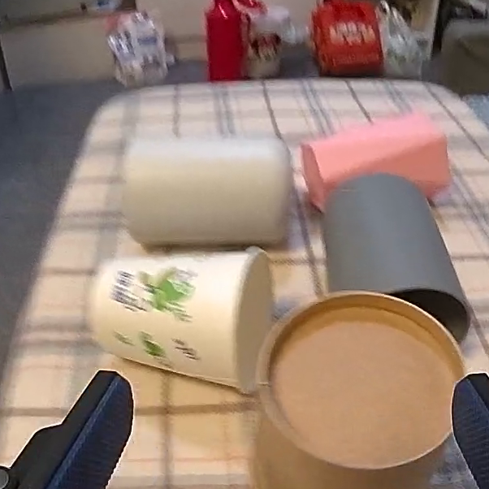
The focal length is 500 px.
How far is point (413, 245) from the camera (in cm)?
24.7
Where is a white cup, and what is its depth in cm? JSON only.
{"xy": [198, 316], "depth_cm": 21.9}
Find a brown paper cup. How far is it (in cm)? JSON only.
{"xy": [361, 374], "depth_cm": 17.5}
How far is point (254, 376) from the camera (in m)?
0.247
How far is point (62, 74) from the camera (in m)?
1.750
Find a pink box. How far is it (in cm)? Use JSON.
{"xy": [411, 147], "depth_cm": 34.0}
